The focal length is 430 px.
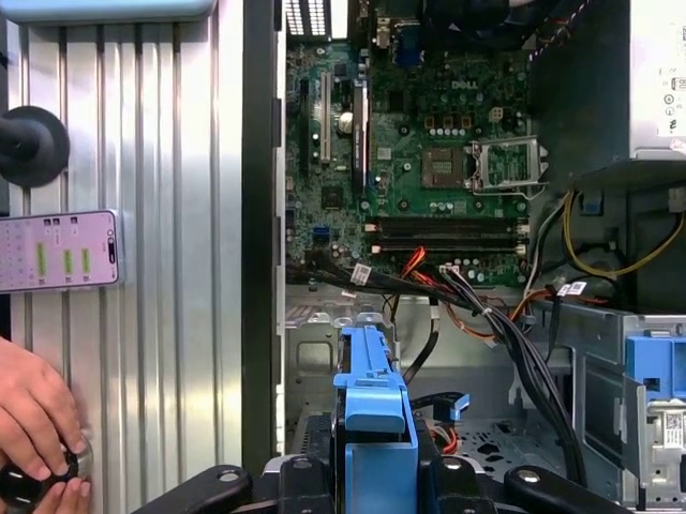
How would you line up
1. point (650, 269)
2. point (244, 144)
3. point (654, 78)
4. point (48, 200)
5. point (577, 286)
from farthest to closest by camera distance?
point (48, 200) → point (650, 269) → point (577, 286) → point (654, 78) → point (244, 144)

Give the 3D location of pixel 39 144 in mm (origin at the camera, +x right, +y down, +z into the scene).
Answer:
(-308, -120, 429)

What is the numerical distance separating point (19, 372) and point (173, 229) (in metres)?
0.200

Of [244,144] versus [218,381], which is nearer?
[244,144]

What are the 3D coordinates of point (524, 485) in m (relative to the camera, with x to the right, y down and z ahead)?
(0.044, 0.054, 0.102)

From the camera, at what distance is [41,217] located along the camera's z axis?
1.414 ft

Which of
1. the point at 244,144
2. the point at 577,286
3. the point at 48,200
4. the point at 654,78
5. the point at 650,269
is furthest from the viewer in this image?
the point at 48,200

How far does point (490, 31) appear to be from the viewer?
352 mm

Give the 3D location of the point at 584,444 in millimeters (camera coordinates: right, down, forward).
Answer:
(187, 141, 322)

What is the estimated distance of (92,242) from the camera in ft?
1.412

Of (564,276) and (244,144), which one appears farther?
(564,276)

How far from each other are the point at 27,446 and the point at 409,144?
456 millimetres

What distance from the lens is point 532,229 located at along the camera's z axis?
43.2 centimetres

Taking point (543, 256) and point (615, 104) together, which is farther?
point (543, 256)

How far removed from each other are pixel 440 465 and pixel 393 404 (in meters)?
0.021

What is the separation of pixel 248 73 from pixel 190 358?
0.975 ft

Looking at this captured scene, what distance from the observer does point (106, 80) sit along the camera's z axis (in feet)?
1.440

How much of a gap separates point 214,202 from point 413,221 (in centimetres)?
20.3

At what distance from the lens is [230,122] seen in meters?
0.440

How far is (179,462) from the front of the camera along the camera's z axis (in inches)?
17.39

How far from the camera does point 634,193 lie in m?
0.423

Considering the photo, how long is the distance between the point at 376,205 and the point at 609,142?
20.1 cm

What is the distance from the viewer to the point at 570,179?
36.1 centimetres
